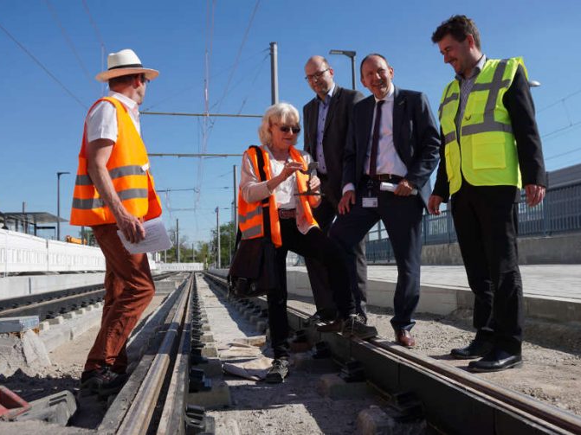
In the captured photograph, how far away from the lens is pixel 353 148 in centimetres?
443

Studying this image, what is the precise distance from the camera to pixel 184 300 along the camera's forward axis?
10418 mm

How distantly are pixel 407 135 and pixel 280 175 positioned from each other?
1112mm

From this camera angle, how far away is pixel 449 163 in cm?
370

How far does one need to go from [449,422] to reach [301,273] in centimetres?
933

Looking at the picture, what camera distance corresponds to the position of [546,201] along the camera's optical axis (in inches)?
548

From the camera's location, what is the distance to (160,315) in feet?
26.9

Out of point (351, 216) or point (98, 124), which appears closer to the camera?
point (98, 124)

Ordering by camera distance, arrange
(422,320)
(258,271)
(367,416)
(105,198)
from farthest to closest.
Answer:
(422,320), (258,271), (105,198), (367,416)

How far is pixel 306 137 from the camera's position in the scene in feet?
16.4

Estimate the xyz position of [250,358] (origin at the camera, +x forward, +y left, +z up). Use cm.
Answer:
(468, 34, -121)

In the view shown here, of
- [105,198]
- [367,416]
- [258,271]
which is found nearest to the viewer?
[367,416]

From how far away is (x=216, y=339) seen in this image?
6.16 m

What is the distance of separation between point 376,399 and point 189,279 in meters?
27.9

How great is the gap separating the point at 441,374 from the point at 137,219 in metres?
1.89

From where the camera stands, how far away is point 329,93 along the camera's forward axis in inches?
186

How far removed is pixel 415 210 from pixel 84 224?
230 cm

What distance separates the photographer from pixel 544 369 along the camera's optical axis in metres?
3.23

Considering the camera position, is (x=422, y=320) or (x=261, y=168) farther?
(x=422, y=320)

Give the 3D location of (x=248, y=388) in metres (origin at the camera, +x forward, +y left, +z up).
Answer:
(3.53, 0.27, -1.10)

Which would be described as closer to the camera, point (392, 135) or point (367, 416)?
point (367, 416)

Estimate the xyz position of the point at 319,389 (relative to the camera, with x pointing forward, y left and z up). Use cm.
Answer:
(339, -18, -107)

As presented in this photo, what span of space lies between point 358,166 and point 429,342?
1.49 m
